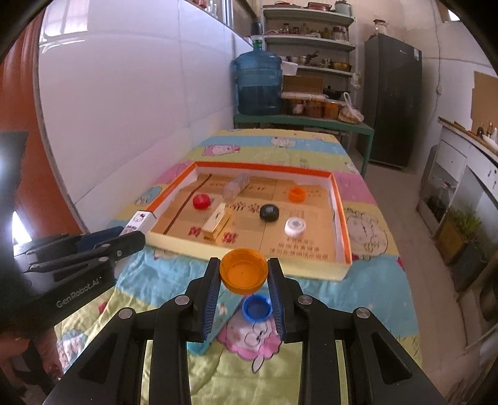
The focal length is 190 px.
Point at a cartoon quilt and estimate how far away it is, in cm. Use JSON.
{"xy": [246, 366], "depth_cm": 13.7}
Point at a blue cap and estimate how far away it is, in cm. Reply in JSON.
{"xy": [256, 307], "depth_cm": 18.4}
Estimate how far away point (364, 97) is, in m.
1.496
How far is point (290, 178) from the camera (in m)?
0.381
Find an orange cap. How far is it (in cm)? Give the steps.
Position in the image: (242, 267)
Opposite edges: (243, 248), (243, 295)
Size in the image = 295 - 248 = 47 px
Actual size ≈ 2.9 cm
Depth = focal length × actual size / size in the image = 190 × 2.9 / 47 = 11.7 cm
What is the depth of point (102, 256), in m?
0.097
